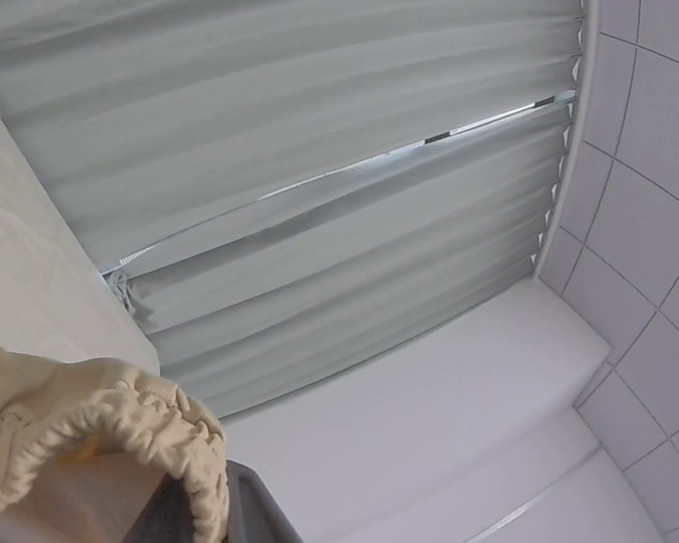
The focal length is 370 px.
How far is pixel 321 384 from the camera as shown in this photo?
2334 mm

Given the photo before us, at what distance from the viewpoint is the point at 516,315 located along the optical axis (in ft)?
8.736

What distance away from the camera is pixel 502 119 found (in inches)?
69.61

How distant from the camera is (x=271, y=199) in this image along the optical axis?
1388 millimetres

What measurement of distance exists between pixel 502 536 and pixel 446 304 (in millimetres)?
1623

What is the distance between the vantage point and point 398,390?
2328 millimetres

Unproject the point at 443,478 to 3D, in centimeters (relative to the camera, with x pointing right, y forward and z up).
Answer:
(68.5, 214.1, -120.4)

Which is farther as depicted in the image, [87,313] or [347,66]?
[347,66]

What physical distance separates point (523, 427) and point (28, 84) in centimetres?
300.0

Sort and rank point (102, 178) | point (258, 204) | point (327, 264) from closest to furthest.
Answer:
1. point (102, 178)
2. point (258, 204)
3. point (327, 264)

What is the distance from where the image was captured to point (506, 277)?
2.680 m

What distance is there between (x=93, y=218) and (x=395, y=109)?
3.957 feet

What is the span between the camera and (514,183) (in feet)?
6.770

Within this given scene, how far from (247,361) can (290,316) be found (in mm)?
332

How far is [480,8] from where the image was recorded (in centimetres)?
132.9

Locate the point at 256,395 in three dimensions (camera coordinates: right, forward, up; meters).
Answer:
(-0.454, 2.085, -0.728)

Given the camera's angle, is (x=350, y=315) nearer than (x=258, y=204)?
No

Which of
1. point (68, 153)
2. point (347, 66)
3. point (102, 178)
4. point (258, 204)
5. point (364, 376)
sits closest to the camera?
point (68, 153)

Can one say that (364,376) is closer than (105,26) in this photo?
No

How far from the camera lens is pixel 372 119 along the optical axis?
4.628ft

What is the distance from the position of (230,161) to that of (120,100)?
42.2 centimetres

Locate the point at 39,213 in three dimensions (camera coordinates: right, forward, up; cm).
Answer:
(-81.5, 79.8, 17.2)

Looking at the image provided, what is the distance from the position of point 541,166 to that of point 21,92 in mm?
2478
